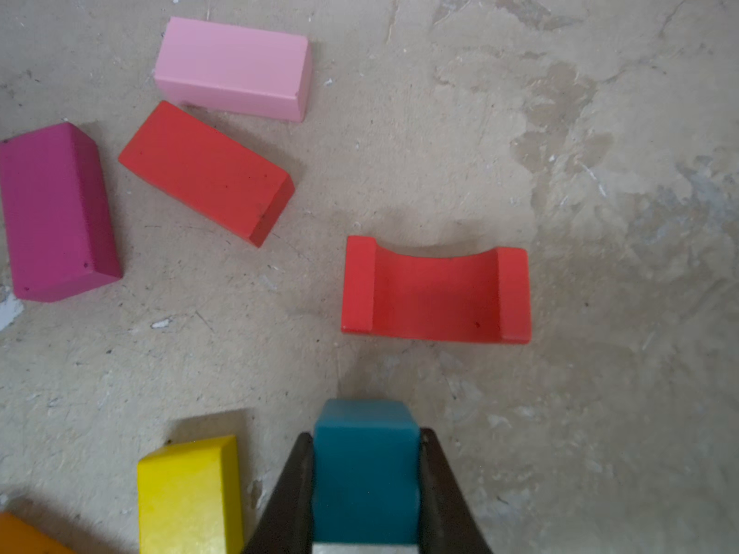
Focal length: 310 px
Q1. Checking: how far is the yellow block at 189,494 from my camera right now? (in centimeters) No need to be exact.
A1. ~10 centimeters

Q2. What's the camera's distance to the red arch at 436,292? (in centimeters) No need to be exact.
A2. ~11 centimeters

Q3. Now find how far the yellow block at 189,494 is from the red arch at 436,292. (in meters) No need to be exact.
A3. ~0.10 meters

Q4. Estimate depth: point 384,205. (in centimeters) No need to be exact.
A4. ~14 centimeters

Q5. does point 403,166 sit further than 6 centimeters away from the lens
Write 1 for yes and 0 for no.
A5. 1

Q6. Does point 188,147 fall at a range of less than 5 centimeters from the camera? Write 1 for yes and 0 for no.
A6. 0

